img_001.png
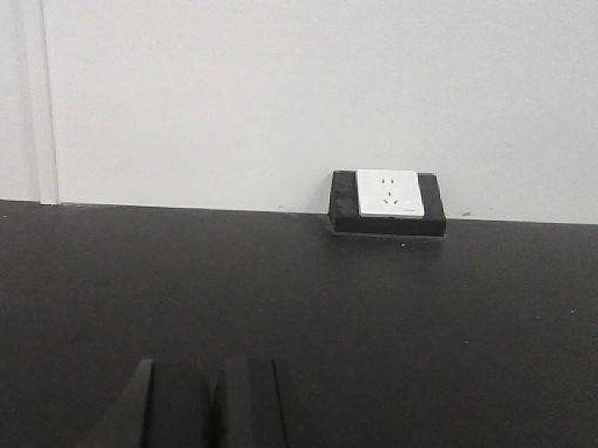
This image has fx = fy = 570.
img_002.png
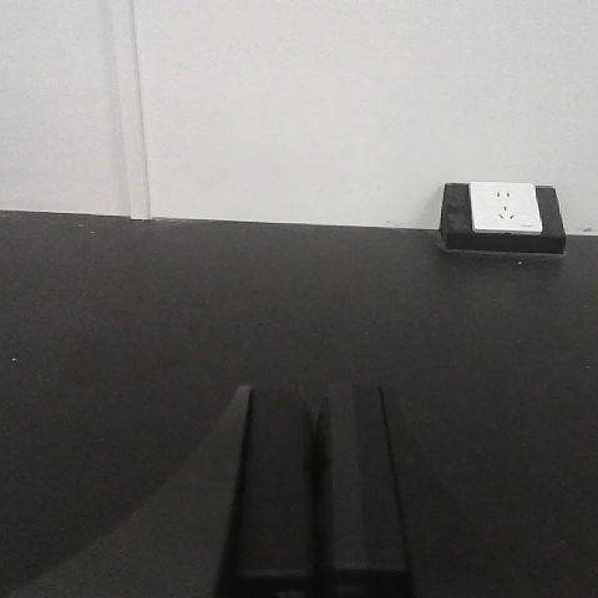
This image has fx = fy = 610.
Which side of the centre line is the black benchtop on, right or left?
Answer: right
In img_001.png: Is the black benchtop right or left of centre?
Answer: right
